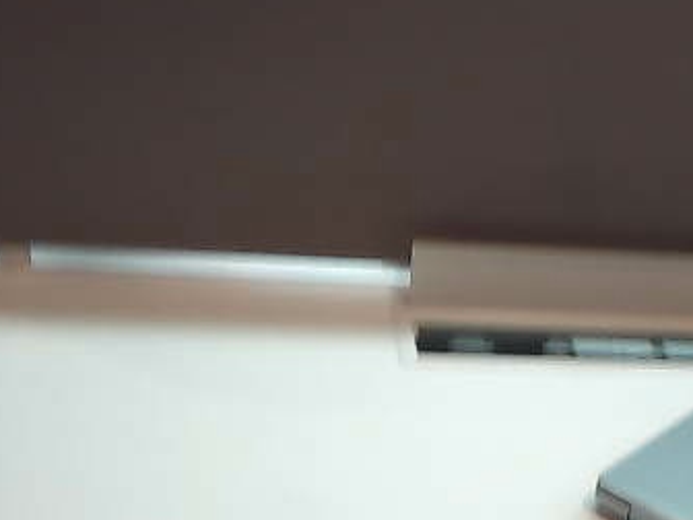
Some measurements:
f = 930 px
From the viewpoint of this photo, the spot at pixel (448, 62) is 29.4 inches away.
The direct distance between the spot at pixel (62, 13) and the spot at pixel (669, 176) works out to 19.5 inches.
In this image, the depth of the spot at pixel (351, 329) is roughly 29.7 inches.
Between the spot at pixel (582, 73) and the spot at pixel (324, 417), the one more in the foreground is the spot at pixel (324, 417).
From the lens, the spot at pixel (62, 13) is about 28.9 inches away.
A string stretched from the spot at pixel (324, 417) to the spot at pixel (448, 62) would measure 12.0 inches.
